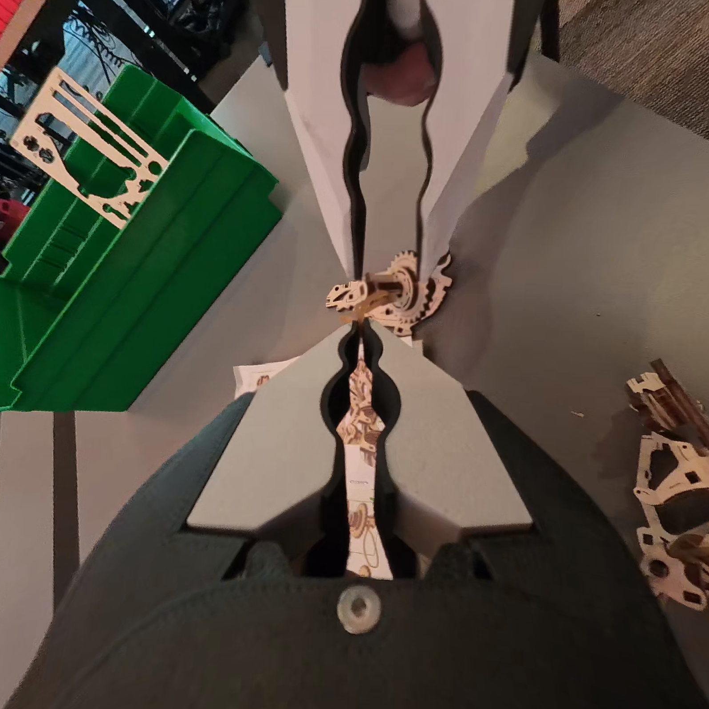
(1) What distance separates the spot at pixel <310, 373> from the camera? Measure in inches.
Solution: 4.0
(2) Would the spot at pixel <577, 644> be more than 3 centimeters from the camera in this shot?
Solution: yes
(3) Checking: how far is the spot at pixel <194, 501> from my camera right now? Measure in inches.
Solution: 2.7
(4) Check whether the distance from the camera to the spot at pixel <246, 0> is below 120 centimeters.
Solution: no
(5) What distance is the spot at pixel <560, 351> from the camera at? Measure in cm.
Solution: 18.6
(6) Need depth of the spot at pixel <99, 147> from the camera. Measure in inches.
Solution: 14.7
